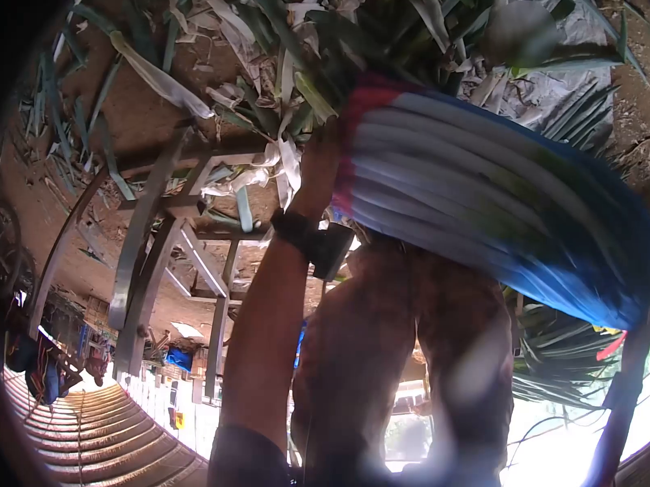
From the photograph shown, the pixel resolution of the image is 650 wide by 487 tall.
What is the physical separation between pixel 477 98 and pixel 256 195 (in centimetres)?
53.0

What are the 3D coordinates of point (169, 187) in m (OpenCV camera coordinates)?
(-0.384, -0.135, 0.511)

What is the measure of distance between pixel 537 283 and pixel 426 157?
25.5cm

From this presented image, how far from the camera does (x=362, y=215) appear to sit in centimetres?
40.2

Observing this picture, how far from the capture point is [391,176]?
13.21 inches

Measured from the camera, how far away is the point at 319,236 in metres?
0.30

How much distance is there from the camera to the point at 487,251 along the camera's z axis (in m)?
0.31

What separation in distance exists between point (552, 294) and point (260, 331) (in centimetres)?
41.5

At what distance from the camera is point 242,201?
1.953 feet

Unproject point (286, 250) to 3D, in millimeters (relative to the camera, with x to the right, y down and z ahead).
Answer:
(-44, 8, 286)

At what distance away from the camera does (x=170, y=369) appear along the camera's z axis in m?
3.37

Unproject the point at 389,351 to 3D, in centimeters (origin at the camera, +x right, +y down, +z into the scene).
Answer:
(9.2, 16.1, 33.7)

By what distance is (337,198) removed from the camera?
41.7 centimetres

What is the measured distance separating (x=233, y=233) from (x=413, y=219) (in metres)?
0.51

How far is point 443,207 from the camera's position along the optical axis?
0.32 m

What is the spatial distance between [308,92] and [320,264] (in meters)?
0.28

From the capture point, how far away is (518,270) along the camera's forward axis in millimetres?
286
